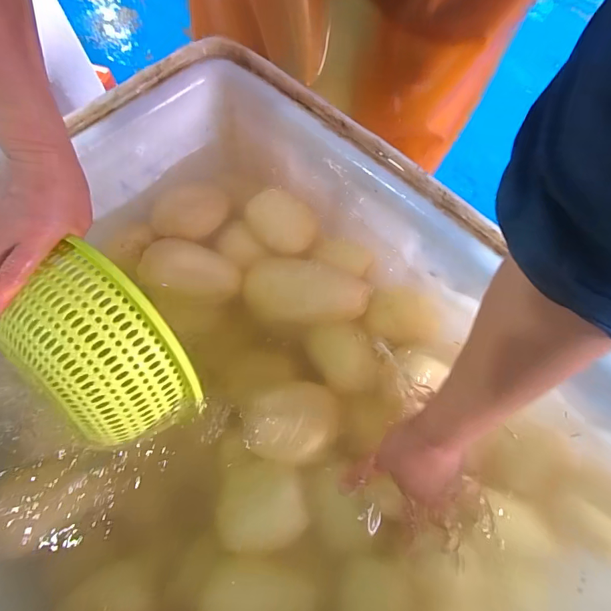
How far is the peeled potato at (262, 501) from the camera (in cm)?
41.1
